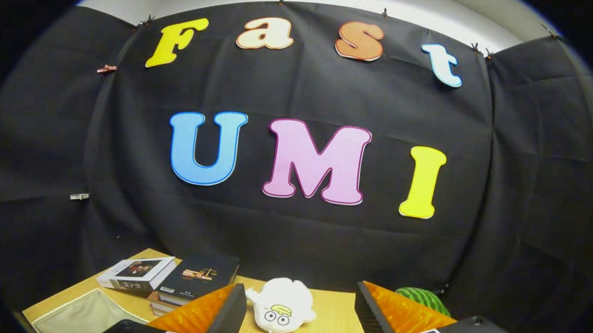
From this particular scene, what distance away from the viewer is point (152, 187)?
0.806 metres

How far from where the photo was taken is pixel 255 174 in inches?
31.32

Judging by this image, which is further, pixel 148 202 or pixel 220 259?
pixel 148 202

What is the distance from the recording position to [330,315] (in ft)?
1.644

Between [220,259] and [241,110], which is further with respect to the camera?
[241,110]

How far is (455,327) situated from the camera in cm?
5.0

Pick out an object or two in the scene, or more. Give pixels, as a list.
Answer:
- pale shallow fabric tray (82, 318)

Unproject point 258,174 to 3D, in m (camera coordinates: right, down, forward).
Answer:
(-0.135, 0.032, 0.795)

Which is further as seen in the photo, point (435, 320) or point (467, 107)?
point (467, 107)

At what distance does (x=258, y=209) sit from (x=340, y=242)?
13.13 inches

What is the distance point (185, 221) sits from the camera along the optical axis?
80.7cm

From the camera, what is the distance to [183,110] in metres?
0.822

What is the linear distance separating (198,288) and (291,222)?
0.432 metres

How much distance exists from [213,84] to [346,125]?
55.5 cm

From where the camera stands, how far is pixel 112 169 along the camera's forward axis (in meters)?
0.819

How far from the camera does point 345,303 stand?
0.567m

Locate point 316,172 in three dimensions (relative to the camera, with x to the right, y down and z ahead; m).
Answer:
(0.069, 0.024, 0.784)

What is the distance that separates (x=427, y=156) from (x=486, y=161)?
1.163ft
